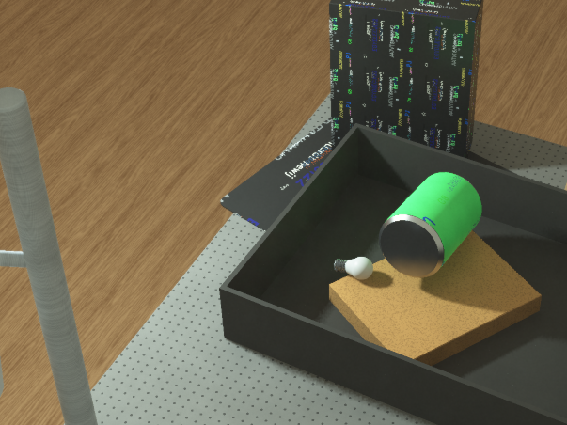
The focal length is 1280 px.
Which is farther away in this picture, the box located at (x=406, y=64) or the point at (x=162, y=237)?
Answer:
the point at (x=162, y=237)
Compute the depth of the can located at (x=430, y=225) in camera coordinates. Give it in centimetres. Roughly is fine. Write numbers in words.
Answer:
one hundred twenty-nine centimetres
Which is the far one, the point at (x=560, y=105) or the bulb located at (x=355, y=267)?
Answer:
the point at (x=560, y=105)
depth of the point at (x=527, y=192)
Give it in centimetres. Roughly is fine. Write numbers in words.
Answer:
one hundred forty-one centimetres
